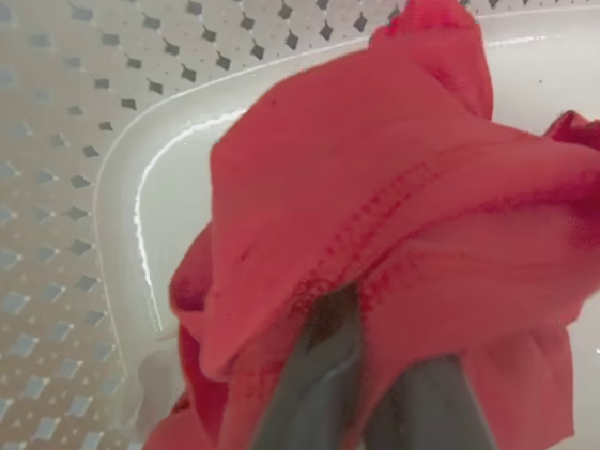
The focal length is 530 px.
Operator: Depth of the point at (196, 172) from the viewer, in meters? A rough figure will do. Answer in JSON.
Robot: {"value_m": 0.22}
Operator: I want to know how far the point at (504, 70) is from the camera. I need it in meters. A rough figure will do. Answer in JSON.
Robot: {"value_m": 0.21}
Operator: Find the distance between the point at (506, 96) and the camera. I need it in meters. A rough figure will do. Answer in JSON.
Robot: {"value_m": 0.21}
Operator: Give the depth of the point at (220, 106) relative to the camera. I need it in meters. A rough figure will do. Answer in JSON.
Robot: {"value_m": 0.22}
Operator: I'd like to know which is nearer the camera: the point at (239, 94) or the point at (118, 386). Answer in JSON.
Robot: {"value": "point at (118, 386)"}
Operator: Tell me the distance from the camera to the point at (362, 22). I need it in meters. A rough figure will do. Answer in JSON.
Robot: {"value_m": 0.19}
